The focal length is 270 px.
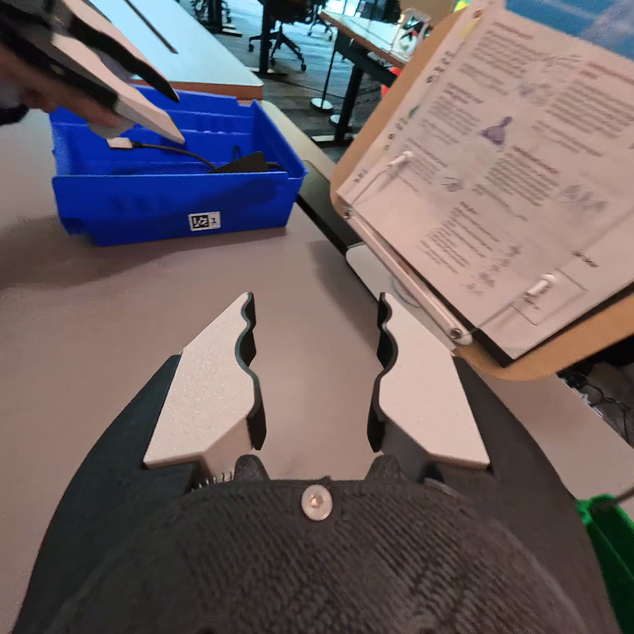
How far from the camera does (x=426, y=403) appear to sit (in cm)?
7.3

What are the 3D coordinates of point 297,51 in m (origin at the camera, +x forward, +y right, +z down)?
(3.065, -0.223, -3.057)

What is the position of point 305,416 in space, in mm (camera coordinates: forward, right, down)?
(293, -12, 110)

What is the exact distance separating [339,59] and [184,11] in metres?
4.04

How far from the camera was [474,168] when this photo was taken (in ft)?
0.88

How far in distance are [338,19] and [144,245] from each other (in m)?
2.10

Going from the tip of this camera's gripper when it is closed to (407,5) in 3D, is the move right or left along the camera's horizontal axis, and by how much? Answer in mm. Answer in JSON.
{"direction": "right", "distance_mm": 471}

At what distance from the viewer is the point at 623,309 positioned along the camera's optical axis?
21.7 cm

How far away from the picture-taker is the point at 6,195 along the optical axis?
345 mm

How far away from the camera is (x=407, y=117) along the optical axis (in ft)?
0.99

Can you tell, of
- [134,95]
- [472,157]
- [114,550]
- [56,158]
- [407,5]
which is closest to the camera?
[114,550]

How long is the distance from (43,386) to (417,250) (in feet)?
1.30

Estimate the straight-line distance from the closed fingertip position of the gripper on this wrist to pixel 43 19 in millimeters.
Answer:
274

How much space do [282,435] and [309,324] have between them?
14.3cm

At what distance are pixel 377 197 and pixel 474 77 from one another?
0.14 metres

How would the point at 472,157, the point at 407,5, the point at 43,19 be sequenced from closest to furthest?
the point at 43,19 < the point at 472,157 < the point at 407,5

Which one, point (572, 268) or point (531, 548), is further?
point (572, 268)

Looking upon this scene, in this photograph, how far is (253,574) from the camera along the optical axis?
0.135 ft

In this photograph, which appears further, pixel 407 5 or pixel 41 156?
pixel 407 5

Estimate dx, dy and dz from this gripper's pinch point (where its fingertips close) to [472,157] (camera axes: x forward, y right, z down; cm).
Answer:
(11.6, 15.7, -14.7)

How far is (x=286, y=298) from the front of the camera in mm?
374

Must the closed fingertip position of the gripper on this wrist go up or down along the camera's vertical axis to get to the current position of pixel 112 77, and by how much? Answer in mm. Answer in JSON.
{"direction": "up", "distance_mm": 183}

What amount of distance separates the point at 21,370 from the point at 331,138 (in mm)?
2638

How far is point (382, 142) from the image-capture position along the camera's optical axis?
1.054 ft

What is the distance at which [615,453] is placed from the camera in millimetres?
374

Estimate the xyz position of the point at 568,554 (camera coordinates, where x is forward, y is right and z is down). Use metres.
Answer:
(0.047, 0.044, 0.042)

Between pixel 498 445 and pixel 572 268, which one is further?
pixel 572 268
